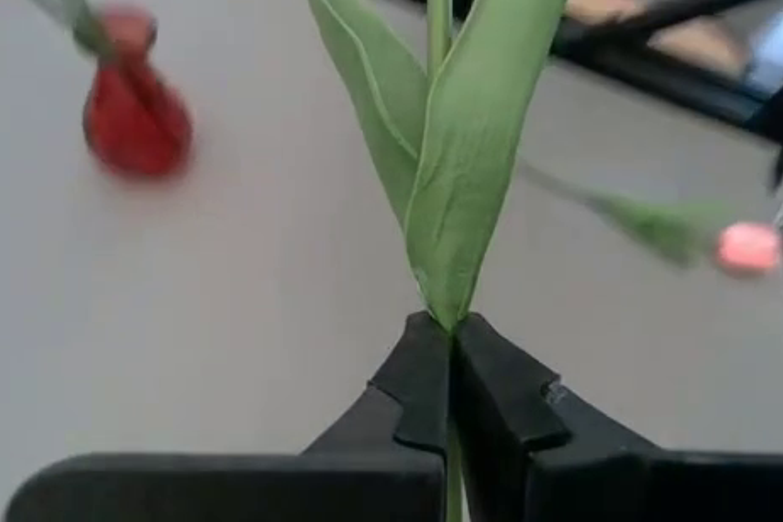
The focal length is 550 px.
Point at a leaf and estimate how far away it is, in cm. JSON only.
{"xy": [488, 72], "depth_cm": 10.3}
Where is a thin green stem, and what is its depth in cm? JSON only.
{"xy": [441, 4], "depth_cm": 11.2}
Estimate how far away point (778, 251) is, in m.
0.476
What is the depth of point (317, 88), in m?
0.452
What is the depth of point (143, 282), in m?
0.341
